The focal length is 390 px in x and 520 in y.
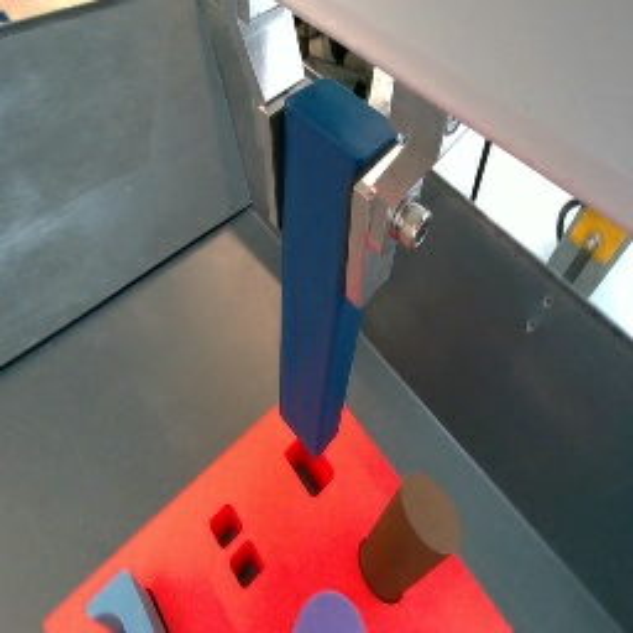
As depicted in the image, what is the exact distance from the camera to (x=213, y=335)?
1.327ft

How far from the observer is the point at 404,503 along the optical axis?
19.2 centimetres

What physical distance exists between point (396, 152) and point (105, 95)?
0.403 metres

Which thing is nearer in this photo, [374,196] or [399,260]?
[374,196]

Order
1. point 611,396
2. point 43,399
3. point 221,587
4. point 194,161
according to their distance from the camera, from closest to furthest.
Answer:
point 221,587 < point 611,396 < point 43,399 < point 194,161

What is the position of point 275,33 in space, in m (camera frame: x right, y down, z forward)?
(-0.011, -0.068, 0.124)

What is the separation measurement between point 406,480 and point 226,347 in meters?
0.246

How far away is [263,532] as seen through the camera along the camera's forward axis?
10.75 inches

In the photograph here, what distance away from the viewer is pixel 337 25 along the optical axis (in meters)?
0.082

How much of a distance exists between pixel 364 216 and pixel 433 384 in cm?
29.2

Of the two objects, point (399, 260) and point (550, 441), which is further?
point (399, 260)

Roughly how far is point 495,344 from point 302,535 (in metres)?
0.199

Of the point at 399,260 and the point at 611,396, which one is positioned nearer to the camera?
the point at 611,396

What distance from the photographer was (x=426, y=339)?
0.374 meters

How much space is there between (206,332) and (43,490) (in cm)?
17.2

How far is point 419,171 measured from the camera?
111 mm

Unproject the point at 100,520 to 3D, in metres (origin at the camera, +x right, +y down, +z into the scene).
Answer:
(-0.170, 0.125, 0.311)

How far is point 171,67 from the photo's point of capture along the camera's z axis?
44.5 centimetres

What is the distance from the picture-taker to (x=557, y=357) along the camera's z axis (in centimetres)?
29.9

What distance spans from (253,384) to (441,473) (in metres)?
0.190

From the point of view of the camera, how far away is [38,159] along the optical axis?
14.73 inches

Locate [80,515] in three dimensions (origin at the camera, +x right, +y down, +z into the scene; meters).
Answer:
(-0.187, 0.122, 0.312)

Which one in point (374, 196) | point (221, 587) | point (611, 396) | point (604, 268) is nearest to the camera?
point (374, 196)
